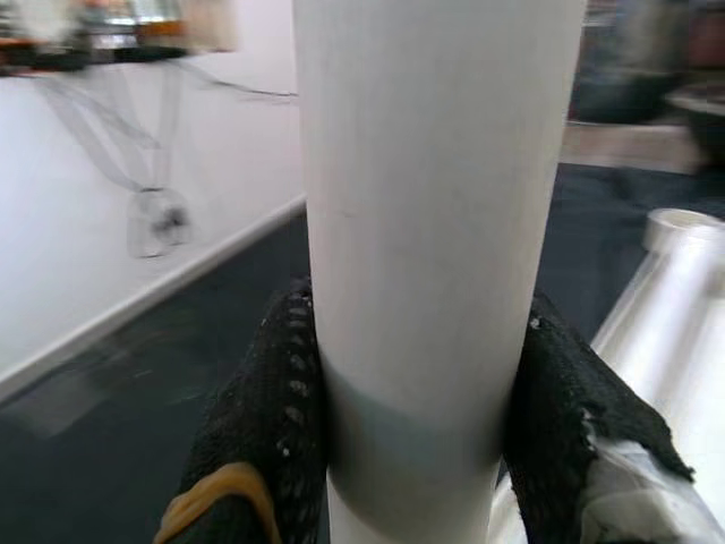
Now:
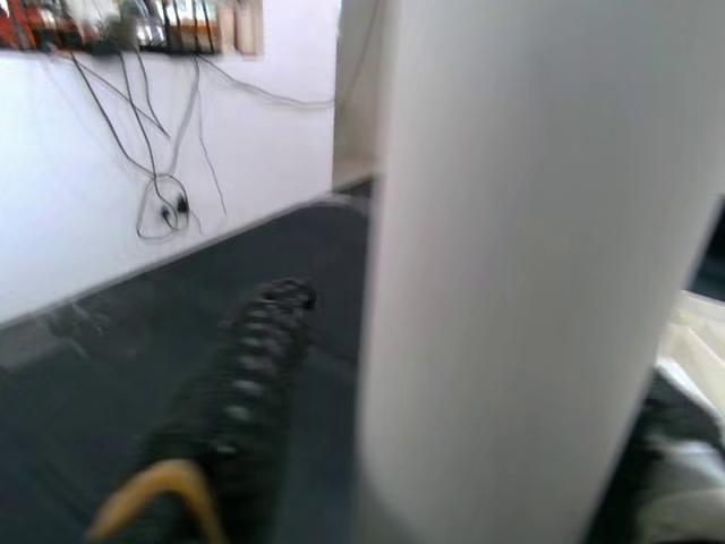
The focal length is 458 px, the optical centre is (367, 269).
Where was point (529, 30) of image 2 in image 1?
out of view
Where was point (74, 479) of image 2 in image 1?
out of view
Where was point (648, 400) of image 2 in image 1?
on the gripper
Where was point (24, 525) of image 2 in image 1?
out of view
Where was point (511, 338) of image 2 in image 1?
out of view
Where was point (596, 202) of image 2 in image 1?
out of view
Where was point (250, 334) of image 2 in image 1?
on the gripper
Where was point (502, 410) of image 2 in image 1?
out of view
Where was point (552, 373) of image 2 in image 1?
out of view
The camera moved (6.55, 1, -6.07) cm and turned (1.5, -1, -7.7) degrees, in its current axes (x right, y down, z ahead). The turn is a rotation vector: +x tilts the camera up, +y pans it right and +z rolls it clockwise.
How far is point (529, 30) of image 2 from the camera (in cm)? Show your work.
Same point in image 1: out of view, so can't triangulate
Estimated depth ≈ 4.4 cm
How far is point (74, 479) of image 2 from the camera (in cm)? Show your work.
Same point in image 1: out of view, so can't triangulate
Estimated depth ≈ 28.0 cm
